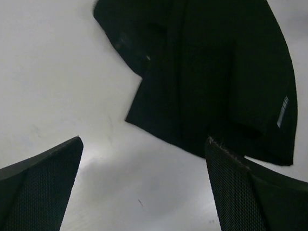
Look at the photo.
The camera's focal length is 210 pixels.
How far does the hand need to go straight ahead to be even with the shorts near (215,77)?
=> Roughly 21.1 cm ahead of the tips.
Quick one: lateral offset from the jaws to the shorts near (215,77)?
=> Approximately 11.9 cm right.
